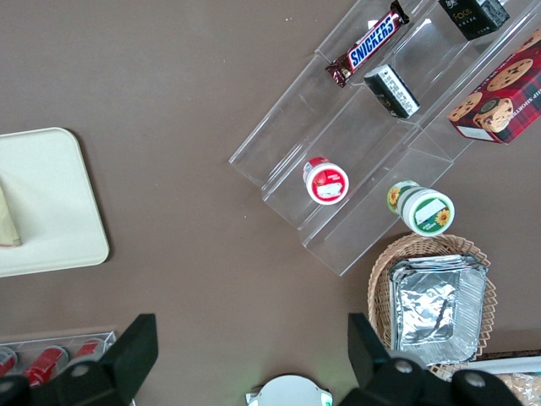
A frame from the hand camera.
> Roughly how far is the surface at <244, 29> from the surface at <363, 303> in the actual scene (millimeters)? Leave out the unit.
553
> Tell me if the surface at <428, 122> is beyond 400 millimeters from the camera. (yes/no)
yes
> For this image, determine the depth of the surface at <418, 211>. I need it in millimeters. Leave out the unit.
380
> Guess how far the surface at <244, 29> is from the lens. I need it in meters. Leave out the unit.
0.535
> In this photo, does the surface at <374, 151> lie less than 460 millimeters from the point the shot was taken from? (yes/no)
no
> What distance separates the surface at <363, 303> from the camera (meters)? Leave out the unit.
0.684
